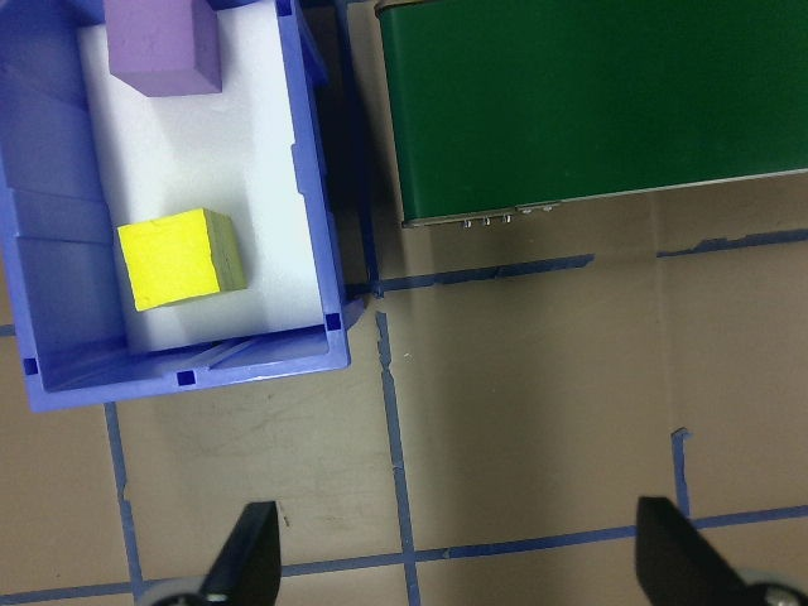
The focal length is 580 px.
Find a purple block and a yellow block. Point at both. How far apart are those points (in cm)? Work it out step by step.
Purple block: pixel (157, 44), depth ≈ 39.8 cm
Yellow block: pixel (176, 258), depth ≈ 40.0 cm
Difference in the image plane ≈ 14.6 cm
Depth difference = 40.0 - 39.8 = 0.2 cm
Total distance = √(difference in the image plane² + depth difference²) = √(14.6² + 0.2²) = 14.6 cm
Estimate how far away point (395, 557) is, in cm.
51.1
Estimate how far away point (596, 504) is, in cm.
50.2
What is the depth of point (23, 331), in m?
0.364
